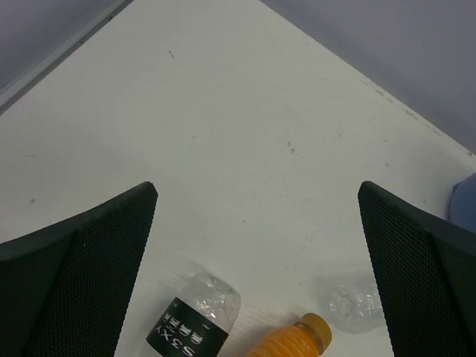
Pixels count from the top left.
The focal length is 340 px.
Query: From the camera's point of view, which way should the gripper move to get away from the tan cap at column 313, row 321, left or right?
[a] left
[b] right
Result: [a] left
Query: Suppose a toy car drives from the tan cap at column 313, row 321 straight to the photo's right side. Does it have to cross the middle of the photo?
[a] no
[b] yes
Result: [a] no
